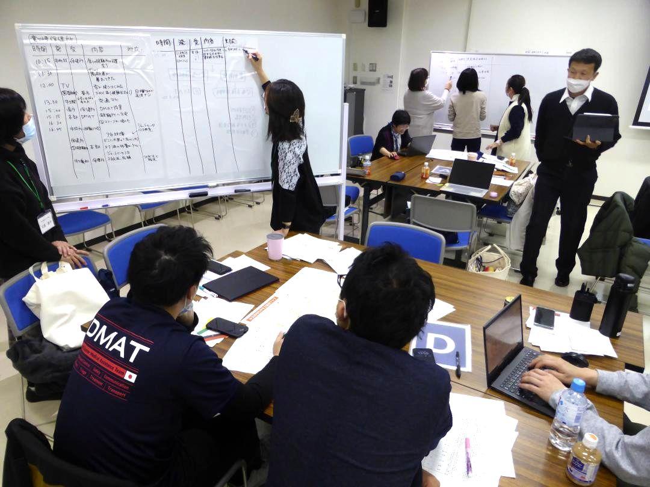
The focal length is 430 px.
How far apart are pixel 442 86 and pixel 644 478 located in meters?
6.14

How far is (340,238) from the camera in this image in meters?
3.62

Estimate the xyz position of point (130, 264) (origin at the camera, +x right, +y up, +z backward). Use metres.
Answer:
(-0.56, -0.06, -1.25)

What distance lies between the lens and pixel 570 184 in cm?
332

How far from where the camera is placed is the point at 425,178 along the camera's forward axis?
12.9 feet

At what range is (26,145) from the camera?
3.55 meters

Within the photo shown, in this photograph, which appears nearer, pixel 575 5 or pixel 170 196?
pixel 170 196

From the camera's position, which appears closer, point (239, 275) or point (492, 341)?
point (492, 341)

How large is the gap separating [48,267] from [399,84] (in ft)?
20.5

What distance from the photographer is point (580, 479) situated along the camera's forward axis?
110 cm

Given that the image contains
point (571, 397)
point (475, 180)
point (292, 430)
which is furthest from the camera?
point (475, 180)

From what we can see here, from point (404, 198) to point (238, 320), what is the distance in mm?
2803

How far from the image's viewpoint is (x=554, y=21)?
5629mm

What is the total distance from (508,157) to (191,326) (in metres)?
4.19

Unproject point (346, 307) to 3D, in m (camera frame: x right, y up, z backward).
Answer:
(0.05, -0.16, -1.05)

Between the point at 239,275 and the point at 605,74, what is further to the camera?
the point at 605,74

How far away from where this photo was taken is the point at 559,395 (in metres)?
1.31

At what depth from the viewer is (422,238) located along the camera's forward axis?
8.02ft

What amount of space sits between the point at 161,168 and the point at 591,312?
2493 mm

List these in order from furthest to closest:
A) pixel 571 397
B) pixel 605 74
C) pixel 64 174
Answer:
pixel 605 74, pixel 64 174, pixel 571 397

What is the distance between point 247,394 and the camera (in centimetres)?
129

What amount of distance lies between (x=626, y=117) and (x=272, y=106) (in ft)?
16.9

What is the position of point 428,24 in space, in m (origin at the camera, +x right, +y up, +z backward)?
(1.57, 3.34, -6.54)
